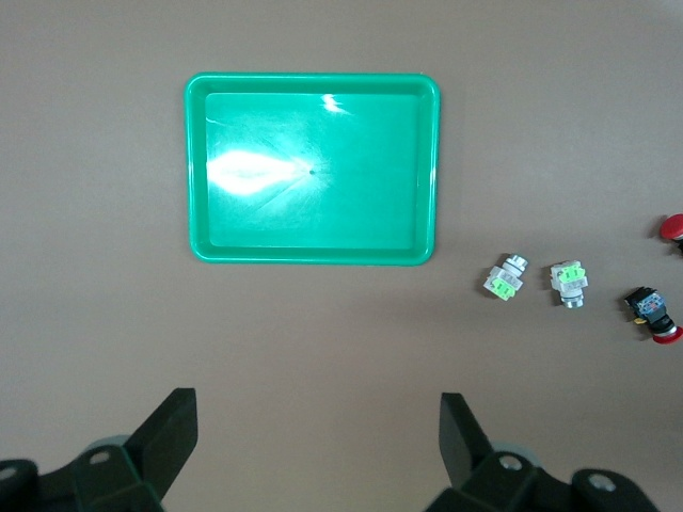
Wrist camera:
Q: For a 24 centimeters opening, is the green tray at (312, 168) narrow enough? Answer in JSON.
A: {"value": false}
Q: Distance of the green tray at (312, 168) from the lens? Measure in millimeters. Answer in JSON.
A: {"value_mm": 578}
